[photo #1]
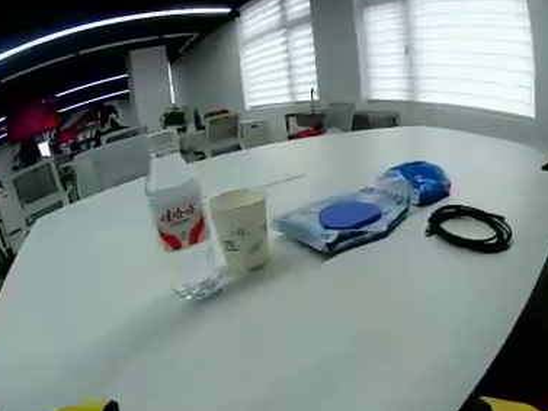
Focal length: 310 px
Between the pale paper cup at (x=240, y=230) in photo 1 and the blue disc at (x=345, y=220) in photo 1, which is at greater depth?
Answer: blue disc
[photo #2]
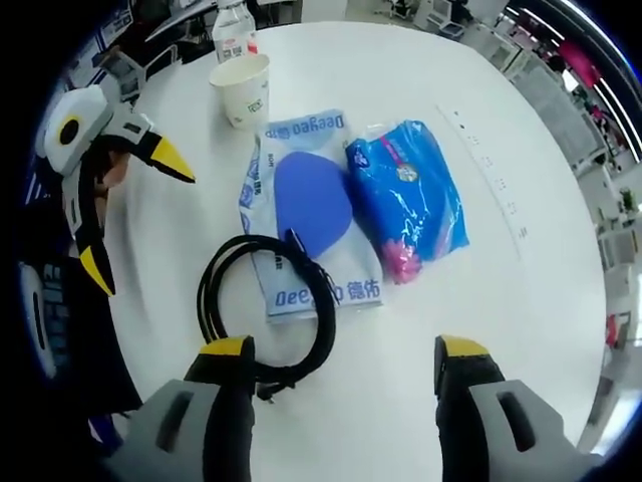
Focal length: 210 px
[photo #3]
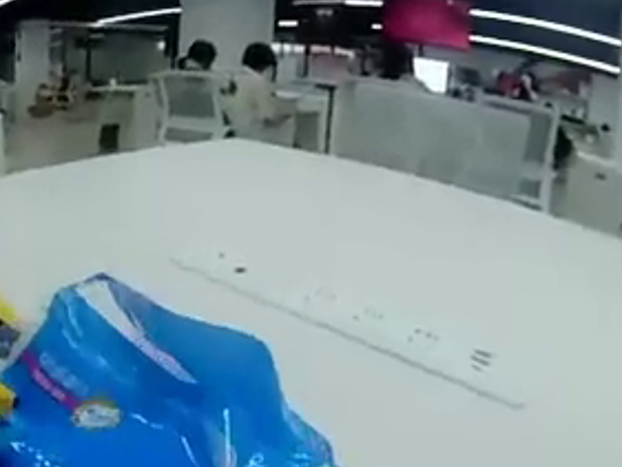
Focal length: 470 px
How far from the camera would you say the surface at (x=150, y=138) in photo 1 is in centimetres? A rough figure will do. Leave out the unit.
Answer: 27
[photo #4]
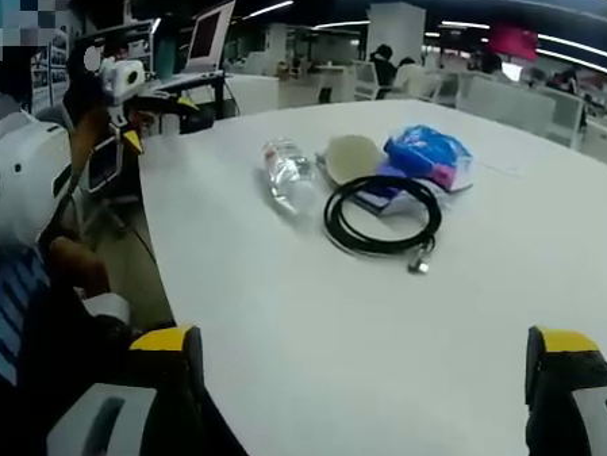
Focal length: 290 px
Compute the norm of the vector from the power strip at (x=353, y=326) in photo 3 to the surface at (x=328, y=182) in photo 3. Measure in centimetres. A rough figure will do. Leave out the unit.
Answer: 43
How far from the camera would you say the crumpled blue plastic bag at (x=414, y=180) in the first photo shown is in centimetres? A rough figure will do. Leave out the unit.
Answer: 52
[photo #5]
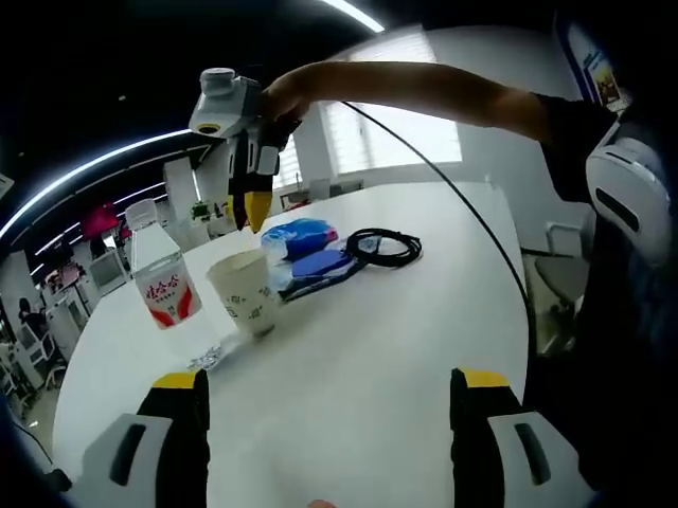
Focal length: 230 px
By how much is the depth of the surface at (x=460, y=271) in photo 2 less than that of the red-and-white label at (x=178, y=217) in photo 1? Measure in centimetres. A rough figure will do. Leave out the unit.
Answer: 7
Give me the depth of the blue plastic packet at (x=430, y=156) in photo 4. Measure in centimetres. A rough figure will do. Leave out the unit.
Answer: 38
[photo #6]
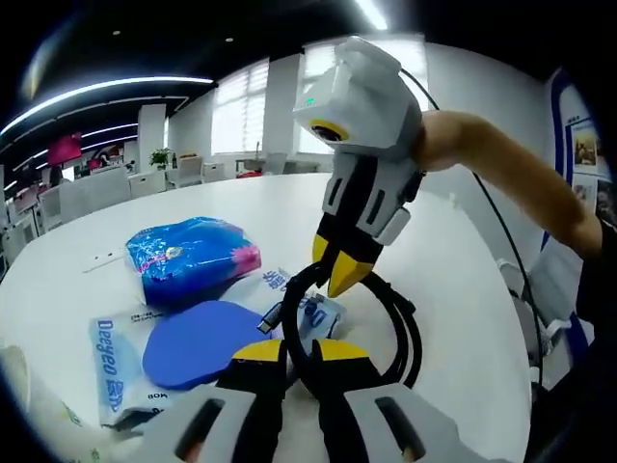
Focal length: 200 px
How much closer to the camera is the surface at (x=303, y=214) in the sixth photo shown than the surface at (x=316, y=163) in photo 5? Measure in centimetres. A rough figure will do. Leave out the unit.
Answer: 251
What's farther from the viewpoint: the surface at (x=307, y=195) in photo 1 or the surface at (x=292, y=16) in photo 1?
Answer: surface at (x=292, y=16) in photo 1
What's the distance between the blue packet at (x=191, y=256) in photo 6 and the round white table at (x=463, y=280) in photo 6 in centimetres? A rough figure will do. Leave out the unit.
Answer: 38
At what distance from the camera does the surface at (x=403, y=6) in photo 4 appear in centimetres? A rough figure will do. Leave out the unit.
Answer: 398
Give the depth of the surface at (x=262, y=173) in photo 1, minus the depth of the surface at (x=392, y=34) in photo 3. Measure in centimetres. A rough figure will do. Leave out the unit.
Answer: -206
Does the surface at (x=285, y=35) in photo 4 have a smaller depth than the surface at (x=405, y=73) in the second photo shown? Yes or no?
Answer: No
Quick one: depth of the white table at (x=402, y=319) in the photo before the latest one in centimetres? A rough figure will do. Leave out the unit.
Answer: 22
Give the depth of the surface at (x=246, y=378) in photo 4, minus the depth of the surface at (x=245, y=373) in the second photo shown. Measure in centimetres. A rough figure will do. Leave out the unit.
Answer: 10
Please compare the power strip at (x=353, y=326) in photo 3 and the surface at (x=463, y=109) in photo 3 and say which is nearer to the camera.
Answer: power strip at (x=353, y=326) in photo 3
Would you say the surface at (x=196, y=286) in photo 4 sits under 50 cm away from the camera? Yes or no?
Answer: Yes
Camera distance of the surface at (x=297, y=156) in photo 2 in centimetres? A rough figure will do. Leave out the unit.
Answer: 20
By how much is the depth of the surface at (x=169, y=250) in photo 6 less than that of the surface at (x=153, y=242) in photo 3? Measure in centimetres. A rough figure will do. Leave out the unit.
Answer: 25
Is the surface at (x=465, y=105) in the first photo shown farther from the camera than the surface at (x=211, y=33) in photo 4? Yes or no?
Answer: Yes
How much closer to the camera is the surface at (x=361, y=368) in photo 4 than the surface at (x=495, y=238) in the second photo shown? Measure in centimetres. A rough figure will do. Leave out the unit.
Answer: 5
